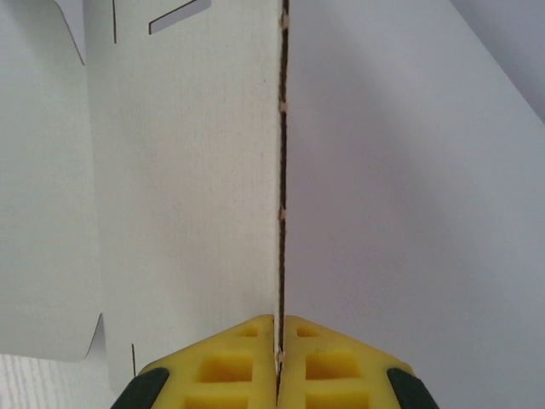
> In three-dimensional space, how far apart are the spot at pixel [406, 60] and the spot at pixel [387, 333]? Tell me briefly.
Looks like 0.313 meters.
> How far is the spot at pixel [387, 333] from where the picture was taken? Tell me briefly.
The depth is 0.273 meters.
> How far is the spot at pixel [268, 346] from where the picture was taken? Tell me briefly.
It's roughly 0.073 meters from the lens.
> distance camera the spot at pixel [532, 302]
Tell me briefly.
Roughly 0.306 meters.
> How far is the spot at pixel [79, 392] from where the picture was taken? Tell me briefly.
The spot at pixel [79, 392] sits about 0.214 meters away.
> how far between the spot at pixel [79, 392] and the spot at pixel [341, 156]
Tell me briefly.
Around 0.281 meters, point to point.
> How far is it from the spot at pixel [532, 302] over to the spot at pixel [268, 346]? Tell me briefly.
Around 0.341 meters.
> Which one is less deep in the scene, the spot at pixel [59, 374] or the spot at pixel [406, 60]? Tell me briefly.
The spot at pixel [59, 374] is closest.
